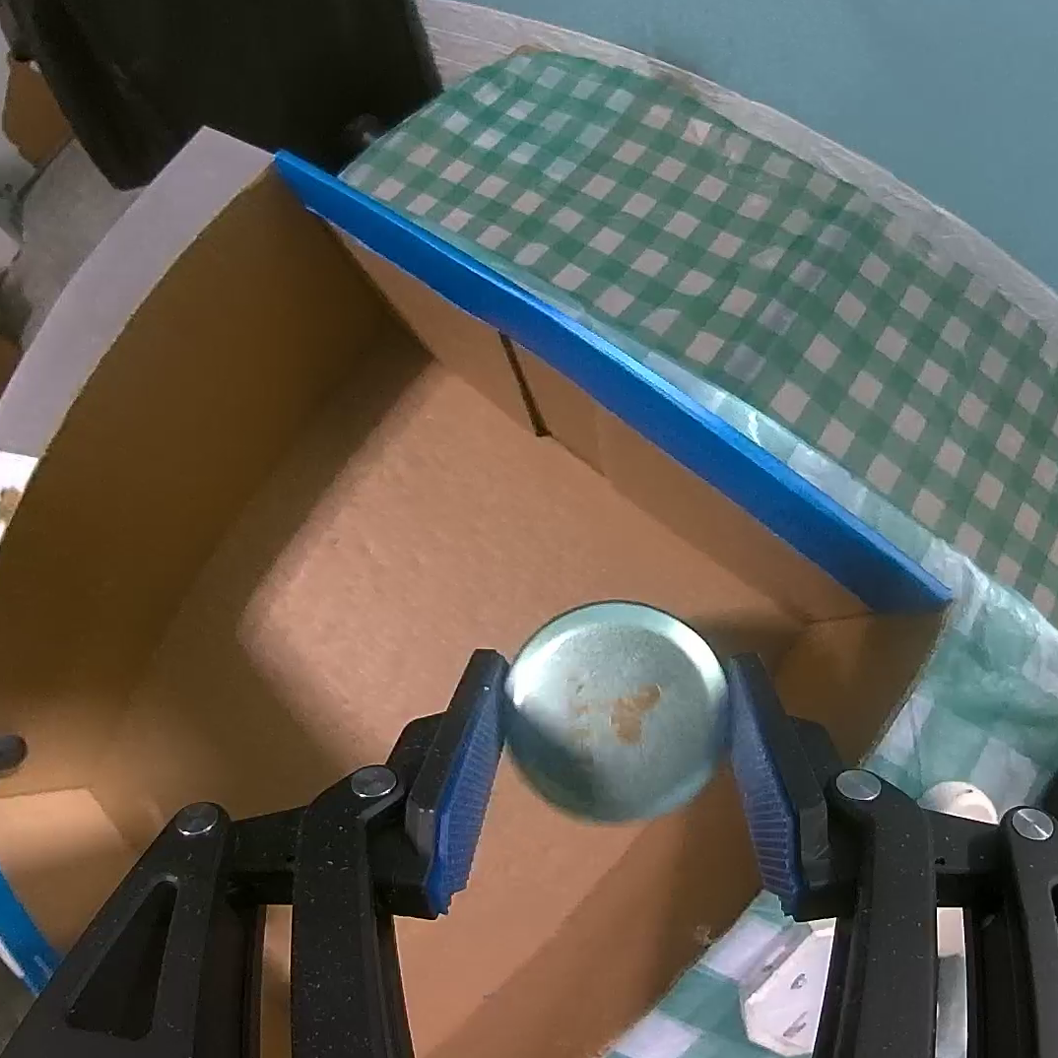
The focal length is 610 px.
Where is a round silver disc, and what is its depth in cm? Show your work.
Location: (615, 690)
Edges: (509, 709), (725, 713)
Span in pixels = sqrt((725 - 509)^2 + (713 - 709)^2) = 216 px
Actual span: about 3.7 cm
Depth = focal length * actual span / span in pixels = 610 * 3.7 / 216 = 10.4 cm
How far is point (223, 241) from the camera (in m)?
0.15
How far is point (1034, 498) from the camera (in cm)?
56.7
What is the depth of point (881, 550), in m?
0.11
